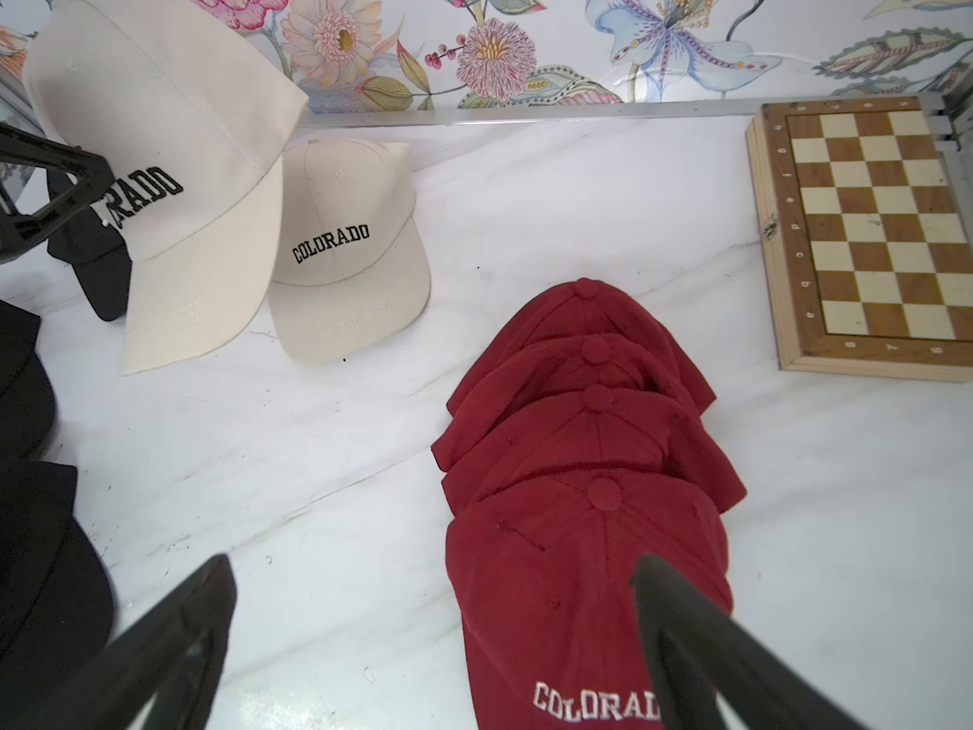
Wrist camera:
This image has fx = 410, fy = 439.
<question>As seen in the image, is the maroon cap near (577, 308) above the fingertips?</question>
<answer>Yes.</answer>
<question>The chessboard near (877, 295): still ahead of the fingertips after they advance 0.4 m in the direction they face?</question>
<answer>No</answer>
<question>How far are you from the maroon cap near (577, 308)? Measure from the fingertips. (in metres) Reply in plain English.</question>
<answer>Something like 0.231 m.</answer>
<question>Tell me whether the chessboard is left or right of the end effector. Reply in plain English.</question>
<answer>The chessboard? right.</answer>
